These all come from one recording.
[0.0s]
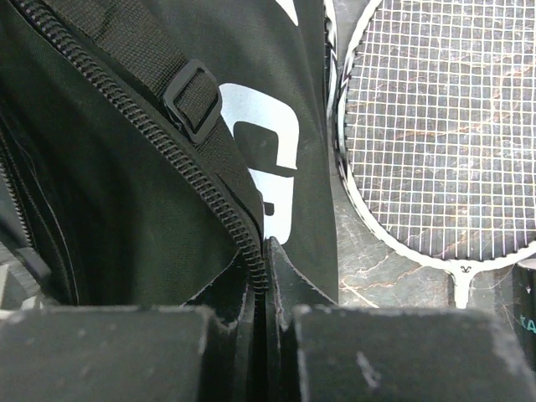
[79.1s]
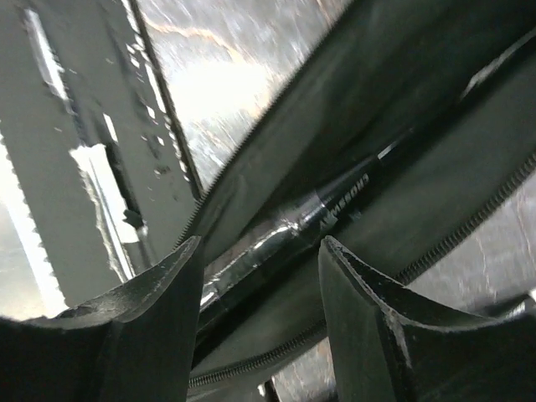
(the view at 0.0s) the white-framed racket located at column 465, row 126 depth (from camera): 0.282 metres.
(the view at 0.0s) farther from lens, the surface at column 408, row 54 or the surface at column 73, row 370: The surface at column 408, row 54.
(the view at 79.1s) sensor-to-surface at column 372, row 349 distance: 0.076 metres.
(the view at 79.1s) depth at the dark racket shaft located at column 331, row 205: 0.227 metres.
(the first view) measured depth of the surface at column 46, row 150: 0.197 metres.
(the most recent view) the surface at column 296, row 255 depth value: 0.232 metres.
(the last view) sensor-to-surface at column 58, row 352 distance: 0.047 metres.
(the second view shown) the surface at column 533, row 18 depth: 0.216 metres.
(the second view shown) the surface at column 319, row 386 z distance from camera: 0.254 metres.
